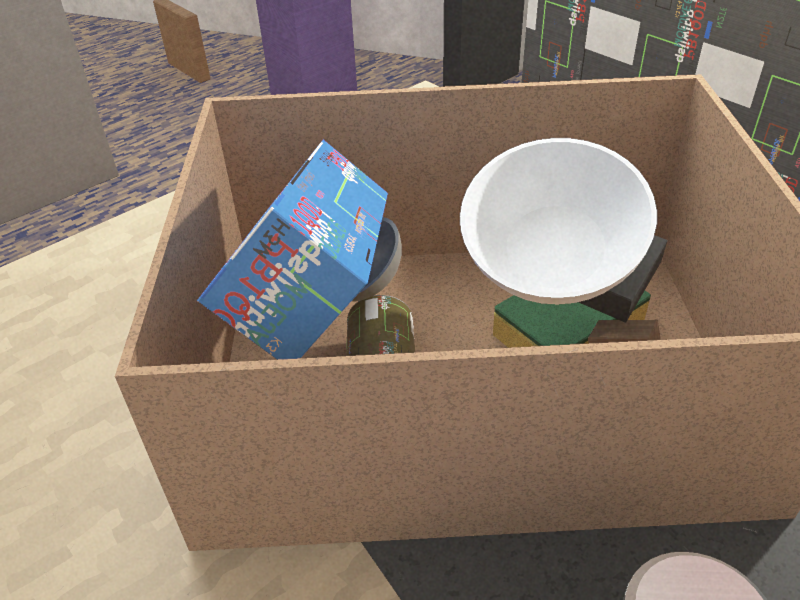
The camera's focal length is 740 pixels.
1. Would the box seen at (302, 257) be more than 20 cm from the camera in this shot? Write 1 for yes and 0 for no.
1
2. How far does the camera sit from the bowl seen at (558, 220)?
Roughly 51.5 cm from the viewpoint.
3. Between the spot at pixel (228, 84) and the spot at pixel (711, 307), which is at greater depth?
The spot at pixel (228, 84), it's more distant.
